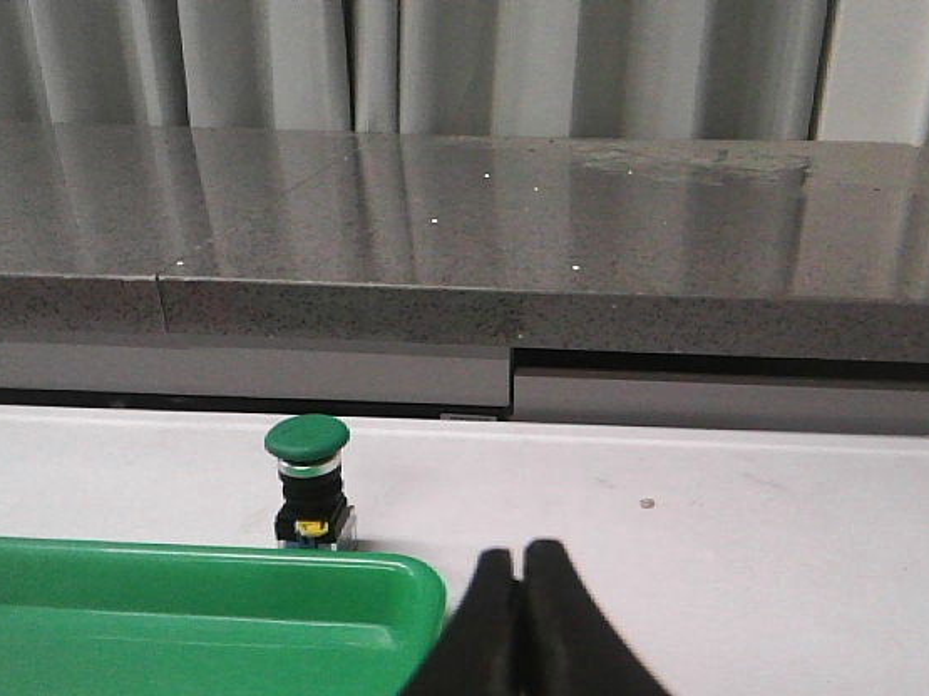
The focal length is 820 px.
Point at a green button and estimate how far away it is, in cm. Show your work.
Position in the image: (305, 439)
Edges: (265, 438), (349, 438)
Size in pixels = 349 - 265 = 84 px
Actual size ≈ 3.8 cm
Depth = focal length * actual size / size in pixels = 820 * 3.8 / 84 = 37.1 cm
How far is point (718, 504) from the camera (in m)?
0.473
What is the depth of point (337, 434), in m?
0.388
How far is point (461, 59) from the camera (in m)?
0.956
